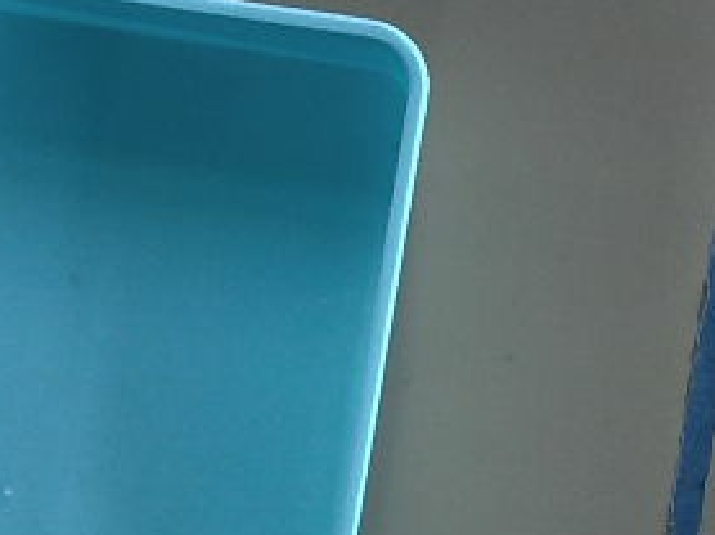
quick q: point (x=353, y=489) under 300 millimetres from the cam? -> No.
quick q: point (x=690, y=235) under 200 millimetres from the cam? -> No.
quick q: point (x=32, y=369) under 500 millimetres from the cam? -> Yes.
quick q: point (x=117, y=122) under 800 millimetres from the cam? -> Yes.
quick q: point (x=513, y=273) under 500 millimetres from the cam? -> Yes.
